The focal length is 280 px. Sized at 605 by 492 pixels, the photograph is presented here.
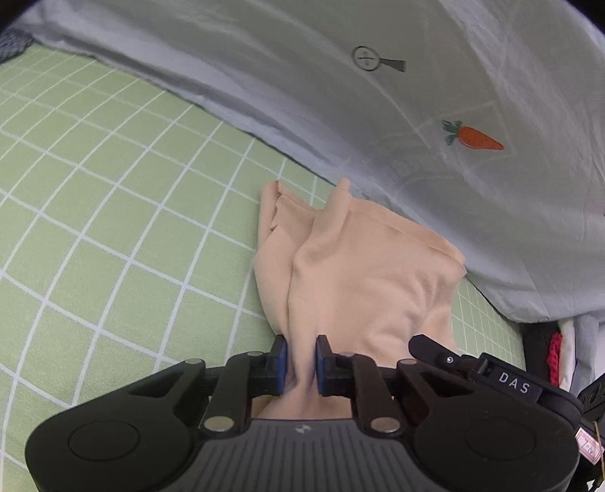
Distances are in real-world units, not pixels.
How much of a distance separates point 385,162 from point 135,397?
1.094ft

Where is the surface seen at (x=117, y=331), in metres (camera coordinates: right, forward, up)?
(-0.103, 0.132, -0.031)

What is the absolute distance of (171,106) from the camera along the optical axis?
0.220 meters

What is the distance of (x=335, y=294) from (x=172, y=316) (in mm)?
101

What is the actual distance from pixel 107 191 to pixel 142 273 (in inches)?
2.70

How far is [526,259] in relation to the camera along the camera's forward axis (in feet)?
1.195

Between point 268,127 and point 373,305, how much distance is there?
221 millimetres

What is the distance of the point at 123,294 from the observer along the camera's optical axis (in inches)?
5.59

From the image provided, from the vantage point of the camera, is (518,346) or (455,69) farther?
(518,346)

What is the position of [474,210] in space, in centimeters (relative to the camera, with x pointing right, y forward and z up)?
(23.5, 32.5, 8.8)

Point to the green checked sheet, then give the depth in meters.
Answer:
(114, 212), 0.155 meters

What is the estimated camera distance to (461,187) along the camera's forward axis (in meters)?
0.303

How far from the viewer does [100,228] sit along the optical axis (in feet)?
0.479

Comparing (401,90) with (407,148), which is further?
(407,148)

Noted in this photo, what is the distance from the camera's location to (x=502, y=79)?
165 millimetres

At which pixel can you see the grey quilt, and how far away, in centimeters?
[378, 114], 25.9 centimeters

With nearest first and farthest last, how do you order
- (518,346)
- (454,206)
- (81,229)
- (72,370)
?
1. (72,370)
2. (81,229)
3. (454,206)
4. (518,346)

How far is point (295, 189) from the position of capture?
0.871 feet

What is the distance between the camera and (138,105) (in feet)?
0.647

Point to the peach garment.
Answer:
[363, 273]
